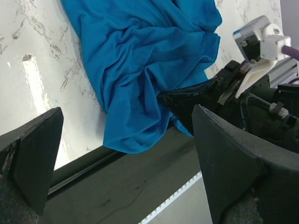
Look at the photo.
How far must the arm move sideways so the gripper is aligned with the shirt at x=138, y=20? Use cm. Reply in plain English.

My estimate is 1.6 centimeters right.

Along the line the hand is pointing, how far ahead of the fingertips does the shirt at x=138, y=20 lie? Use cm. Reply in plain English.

Around 22.1 centimeters to go.

